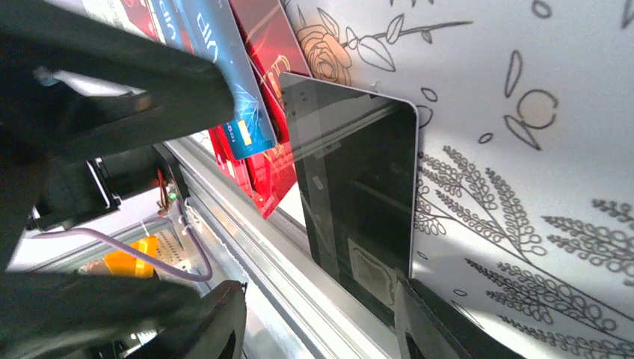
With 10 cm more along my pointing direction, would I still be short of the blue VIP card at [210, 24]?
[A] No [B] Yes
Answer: [A]
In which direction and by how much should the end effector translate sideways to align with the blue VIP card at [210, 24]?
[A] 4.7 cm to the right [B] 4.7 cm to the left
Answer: [B]
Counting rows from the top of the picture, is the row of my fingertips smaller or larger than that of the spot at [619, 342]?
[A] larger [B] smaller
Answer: [B]
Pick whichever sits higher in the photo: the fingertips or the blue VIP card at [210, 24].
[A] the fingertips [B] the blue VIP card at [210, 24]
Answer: [B]
